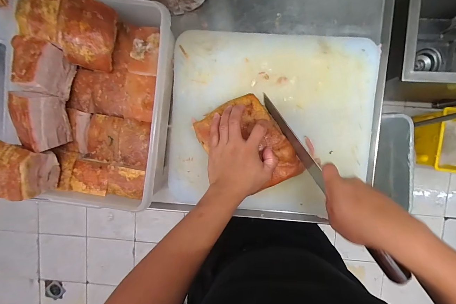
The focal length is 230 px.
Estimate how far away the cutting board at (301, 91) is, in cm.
45.3
